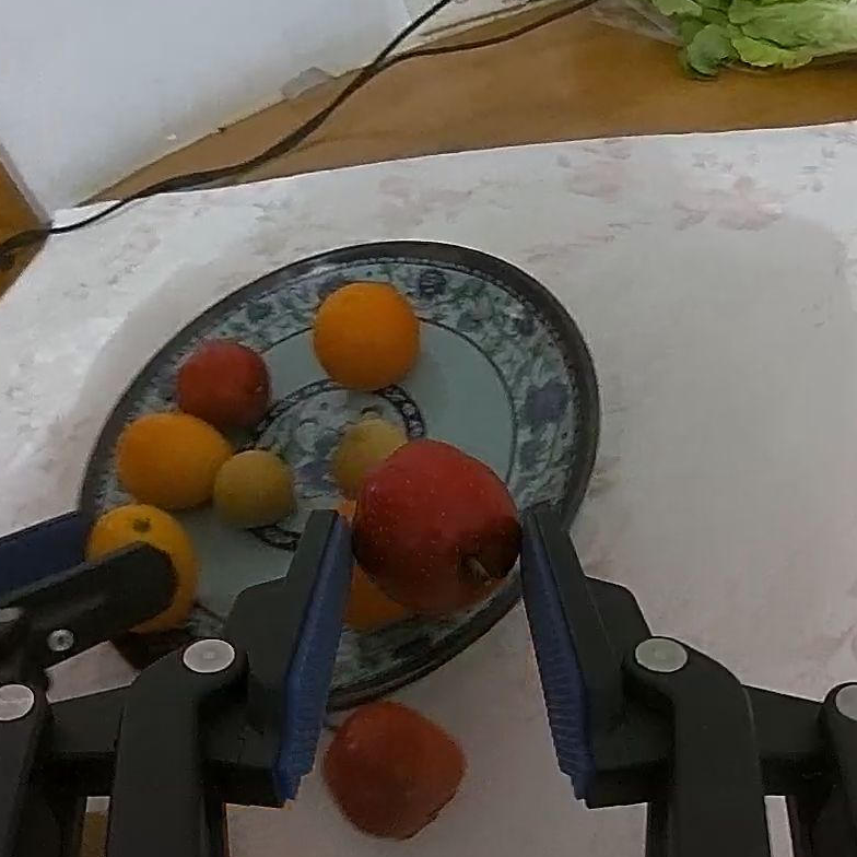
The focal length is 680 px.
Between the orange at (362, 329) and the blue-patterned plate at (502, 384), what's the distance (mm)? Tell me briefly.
From the orange at (362, 329) to the blue-patterned plate at (502, 384) it is 47 millimeters.
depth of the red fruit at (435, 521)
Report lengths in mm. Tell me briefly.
The red fruit at (435, 521) sits 113 millimeters from the camera.
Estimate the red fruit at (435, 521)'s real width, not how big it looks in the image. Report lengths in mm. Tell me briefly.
The real width of the red fruit at (435, 521) is roughly 29 millimeters.
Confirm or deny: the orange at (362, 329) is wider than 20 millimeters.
yes
